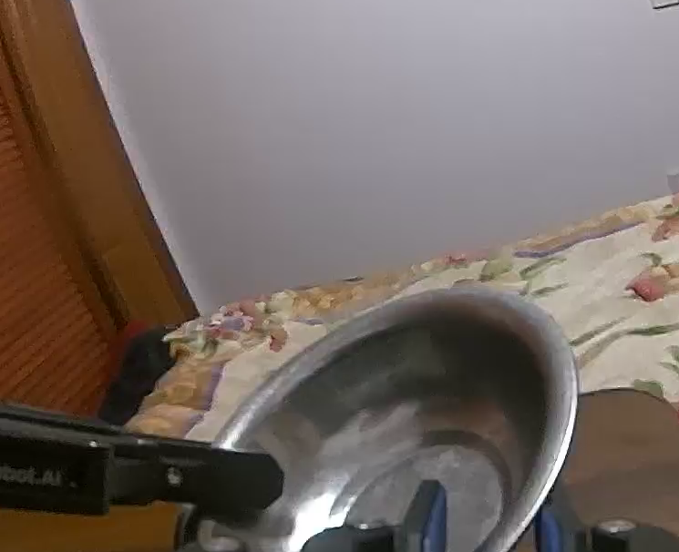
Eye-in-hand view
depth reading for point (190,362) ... 1.43 m.
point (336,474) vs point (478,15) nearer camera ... Point (336,474).
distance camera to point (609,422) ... 0.32 m.
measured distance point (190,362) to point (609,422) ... 1.20 m.
